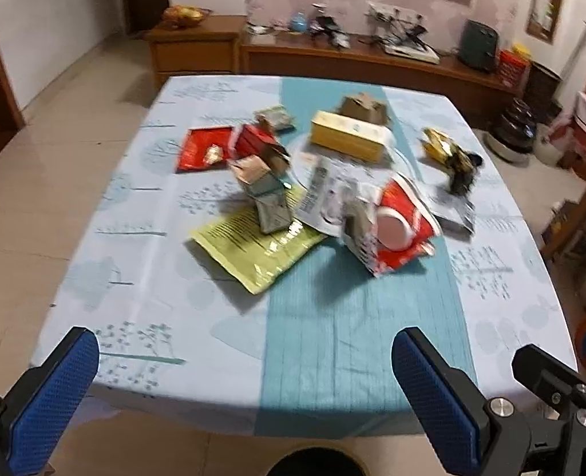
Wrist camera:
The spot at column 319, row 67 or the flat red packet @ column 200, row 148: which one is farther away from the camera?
the spot at column 319, row 67
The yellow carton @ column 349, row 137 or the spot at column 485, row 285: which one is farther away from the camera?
the yellow carton @ column 349, row 137
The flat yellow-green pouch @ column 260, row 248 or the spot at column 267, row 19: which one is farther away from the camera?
the spot at column 267, row 19
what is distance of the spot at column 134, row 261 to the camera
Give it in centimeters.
37.6 cm
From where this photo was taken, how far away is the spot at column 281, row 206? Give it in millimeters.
372 mm
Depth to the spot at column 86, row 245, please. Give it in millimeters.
383 mm
